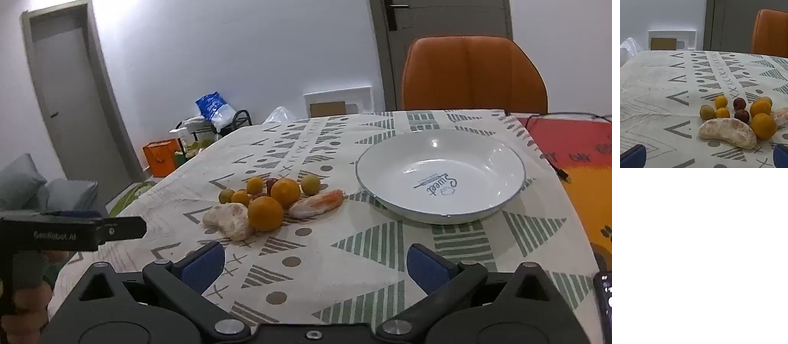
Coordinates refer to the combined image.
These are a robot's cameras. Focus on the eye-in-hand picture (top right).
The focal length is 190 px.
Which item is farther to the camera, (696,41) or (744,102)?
(696,41)

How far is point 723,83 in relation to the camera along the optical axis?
42.9 centimetres

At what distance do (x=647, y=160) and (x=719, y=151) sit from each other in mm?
100

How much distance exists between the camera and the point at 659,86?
407 mm

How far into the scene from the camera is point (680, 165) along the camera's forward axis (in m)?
0.230

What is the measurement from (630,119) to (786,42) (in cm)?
85.1

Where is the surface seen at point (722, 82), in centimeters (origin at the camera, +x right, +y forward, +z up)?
(4.2, 44.0, 0.4)

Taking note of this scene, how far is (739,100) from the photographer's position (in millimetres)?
346

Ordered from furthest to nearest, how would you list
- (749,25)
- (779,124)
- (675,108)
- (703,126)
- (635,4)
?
1. (749,25)
2. (635,4)
3. (675,108)
4. (779,124)
5. (703,126)

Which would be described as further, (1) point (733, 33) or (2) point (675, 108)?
(1) point (733, 33)

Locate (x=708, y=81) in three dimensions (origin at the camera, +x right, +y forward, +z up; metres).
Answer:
(0.011, 0.440, 0.007)

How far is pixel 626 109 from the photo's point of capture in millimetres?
326

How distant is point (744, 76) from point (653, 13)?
148.1cm

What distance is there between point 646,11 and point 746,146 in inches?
67.37

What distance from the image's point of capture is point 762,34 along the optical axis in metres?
0.815

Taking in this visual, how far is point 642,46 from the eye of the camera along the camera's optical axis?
5.913ft

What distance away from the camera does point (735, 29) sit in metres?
1.781
